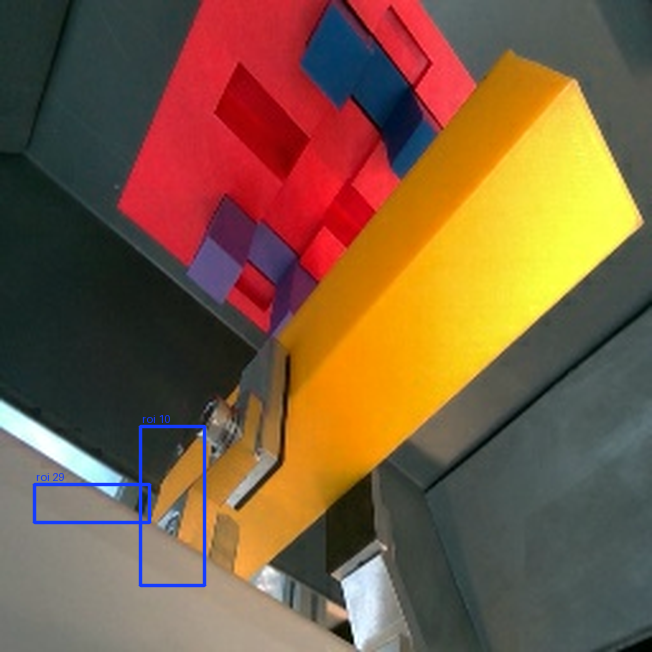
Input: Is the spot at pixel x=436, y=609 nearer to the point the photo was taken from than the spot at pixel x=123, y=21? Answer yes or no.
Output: no
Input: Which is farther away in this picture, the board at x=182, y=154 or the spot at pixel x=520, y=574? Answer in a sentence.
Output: Between the board at x=182, y=154 and the spot at pixel x=520, y=574, the more distant from the lens is the spot at pixel x=520, y=574.
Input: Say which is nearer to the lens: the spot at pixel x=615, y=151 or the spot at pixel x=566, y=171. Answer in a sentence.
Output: Of the spot at pixel x=566, y=171 and the spot at pixel x=615, y=151, the one nearer the lens is the spot at pixel x=566, y=171.
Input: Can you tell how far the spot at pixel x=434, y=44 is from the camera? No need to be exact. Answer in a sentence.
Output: The spot at pixel x=434, y=44 has a depth from the camera of 26 centimeters.
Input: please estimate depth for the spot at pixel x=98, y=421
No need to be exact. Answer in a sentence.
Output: The camera is separated from the spot at pixel x=98, y=421 by 31 centimeters.
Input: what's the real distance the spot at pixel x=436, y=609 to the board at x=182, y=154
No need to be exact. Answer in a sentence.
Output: The vector from the spot at pixel x=436, y=609 to the board at x=182, y=154 has a length of 44 centimeters.
